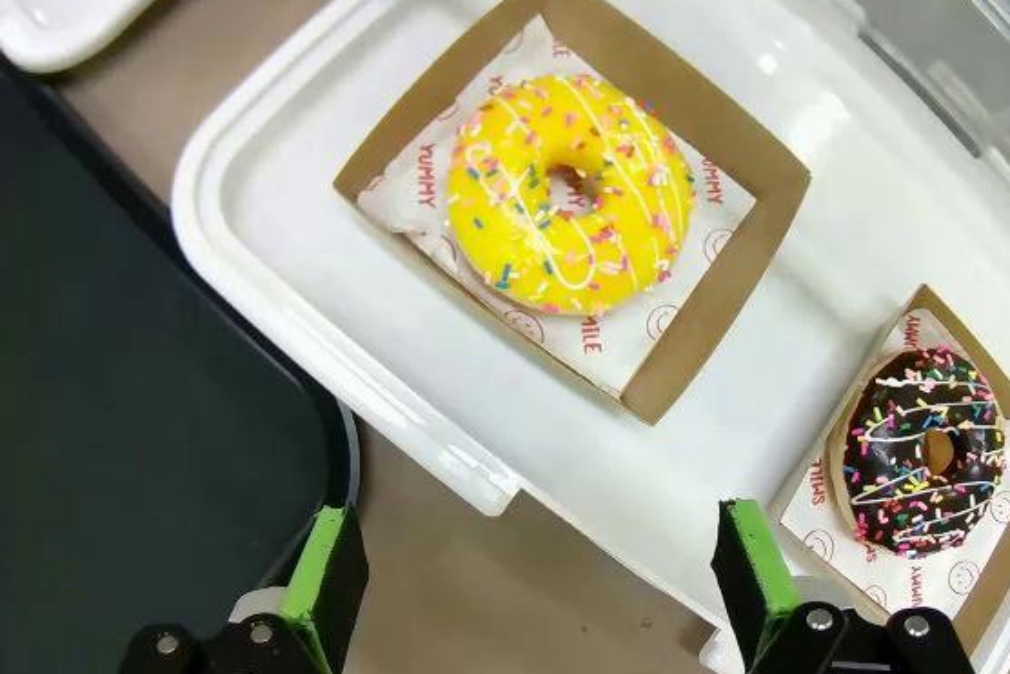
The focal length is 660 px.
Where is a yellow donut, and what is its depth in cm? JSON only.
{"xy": [554, 260], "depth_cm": 22.4}
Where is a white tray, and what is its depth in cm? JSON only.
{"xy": [336, 293], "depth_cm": 23.2}
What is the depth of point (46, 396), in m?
0.204
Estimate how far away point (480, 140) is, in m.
0.224
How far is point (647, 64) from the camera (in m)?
0.263
